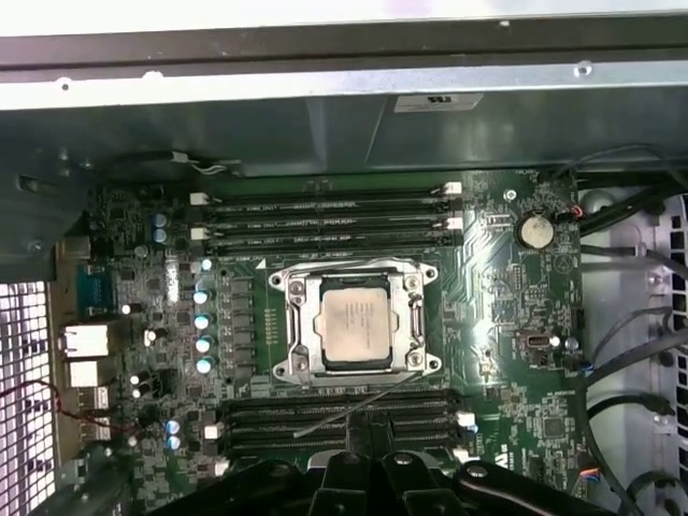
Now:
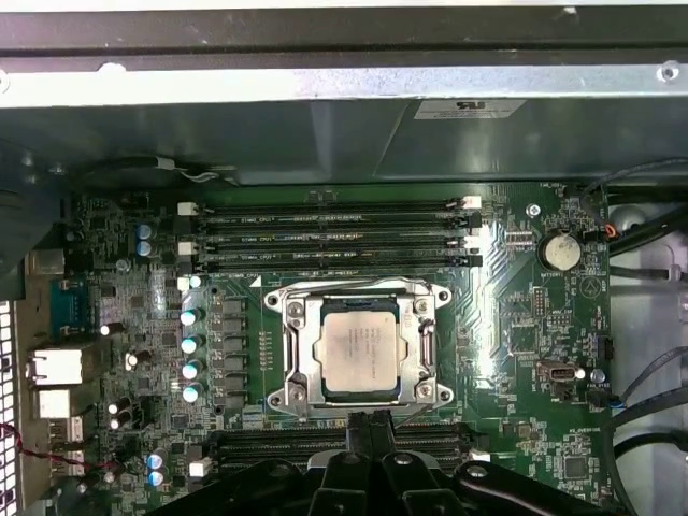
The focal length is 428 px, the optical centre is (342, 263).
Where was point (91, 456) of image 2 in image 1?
[115, 423]
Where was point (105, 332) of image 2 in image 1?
[127, 311]
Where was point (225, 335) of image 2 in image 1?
[234, 313]
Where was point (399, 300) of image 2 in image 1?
[390, 278]
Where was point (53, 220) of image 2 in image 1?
[82, 209]
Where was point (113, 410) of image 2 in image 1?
[135, 380]
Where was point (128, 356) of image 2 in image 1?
[147, 332]
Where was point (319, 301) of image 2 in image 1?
[318, 280]
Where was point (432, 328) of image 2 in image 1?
[421, 302]
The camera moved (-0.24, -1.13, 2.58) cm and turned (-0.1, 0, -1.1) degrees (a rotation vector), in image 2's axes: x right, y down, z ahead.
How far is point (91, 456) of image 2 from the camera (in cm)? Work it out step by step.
In image 1: (115, 423)
Lens distortion: small
Corrected for the turn = (115, 423) rotated by (0.1, 0, 1.1) degrees = (112, 418)
Shift in y = 418 - 456 = -38 px
Pixels from centre = 418 - 263 = 155 px
Depth = (focal length * move down - pixels from centre * move ahead) / shift = (428 * (-1.13) - 155 * 2.58) / (-38) = (-483.64 - 399.9) / (-38) = -883.54 / (-38) = 23.3 cm
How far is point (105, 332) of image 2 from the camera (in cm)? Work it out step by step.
In image 1: (127, 311)
Lens distortion: small
Corrected for the turn = (127, 311) rotated by (0.1, 0, 1.1) degrees = (126, 306)
Shift in y = 306 - 332 = -26 px
Pixels from centre = 306 - 263 = 43 px
Depth = (focal length * move down - pixels from centre * move ahead) / shift = (428 * (-1.13) - 43 * 2.58) / (-26) = (-483.64 - 110.94) / (-26) = -594.58 / (-26) = 22.9 cm
